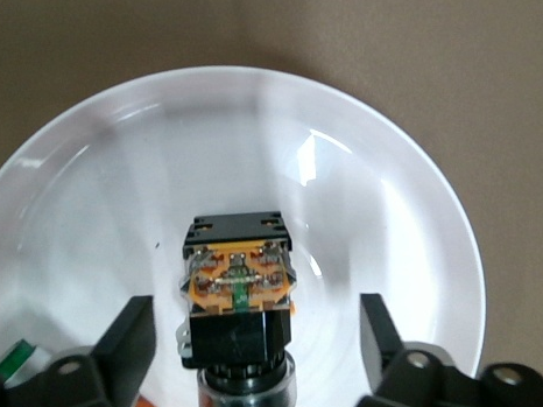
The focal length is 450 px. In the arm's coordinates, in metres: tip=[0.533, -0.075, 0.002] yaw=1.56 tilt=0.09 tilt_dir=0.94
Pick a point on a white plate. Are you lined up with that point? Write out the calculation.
White plate: pixel (77, 226)
Where the gripper would land: (256, 310)
Gap right in the image ≈ -0.062 m
Gap up in the image ≈ 0.032 m
Image right, in the arm's axes = (cos(yaw), sin(yaw)) = (cos(1.56), sin(1.56)) = (0.011, 1.000)
Image up, in the arm's axes = (-sin(yaw), cos(yaw)) = (-1.000, 0.011)
Move = gap right · image right + gap up · image up = -0.062 · (0.011, 1.000) + 0.032 · (-1.000, 0.011) = (-0.033, -0.062) m
Goal = tip + move = (0.533, -0.075) + (-0.033, -0.062) = (0.500, -0.137) m
Distance to move = √((-0.033)² + (-0.062)²) = 0.070 m
Lined up (within 0.02 m)? 0.070 ≥ 0.02, so no
